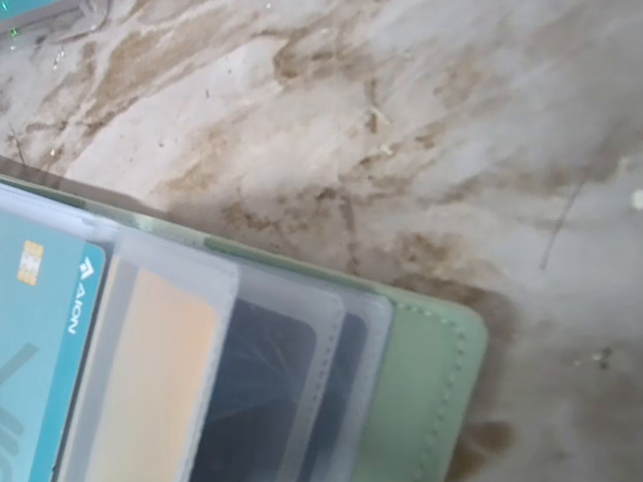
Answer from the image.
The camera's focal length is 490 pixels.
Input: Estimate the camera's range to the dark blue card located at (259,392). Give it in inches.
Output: 3.8 in
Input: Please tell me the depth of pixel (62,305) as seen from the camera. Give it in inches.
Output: 4.3 in
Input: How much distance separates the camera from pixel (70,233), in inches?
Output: 4.4 in
